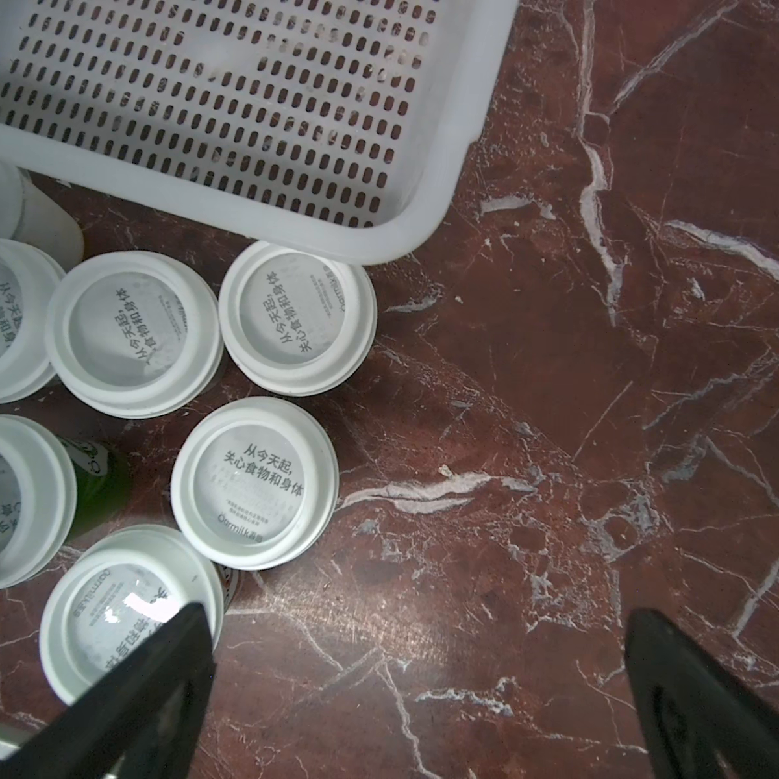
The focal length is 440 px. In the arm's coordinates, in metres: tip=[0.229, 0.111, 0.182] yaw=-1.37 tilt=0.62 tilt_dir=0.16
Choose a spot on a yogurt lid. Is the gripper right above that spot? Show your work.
Yogurt lid: at (256, 477)
Going straight down, the gripper lands at: (409, 518)
Error right in the image ≈ -0.071 m
Error up in the image ≈ 0.025 m
Image right, in the arm's axes = (cos(yaw), sin(yaw)) = (cos(-1.37), sin(-1.37)) = (0.199, -0.980)
Image up, in the arm's axes = (-sin(yaw), cos(yaw)) = (0.980, 0.199)
Move = error right · image right + error up · image up = -0.071 · (0.199, -0.980) + 0.025 · (0.980, 0.199) = (0.010, 0.075) m
New position = tip + move = (0.229, 0.111) + (0.010, 0.075) = (0.239, 0.186) m
Distance to move = √(0.010² + 0.075²) = 0.076 m
Lined up (within 0.02 m)? 0.076 ≥ 0.02, so no
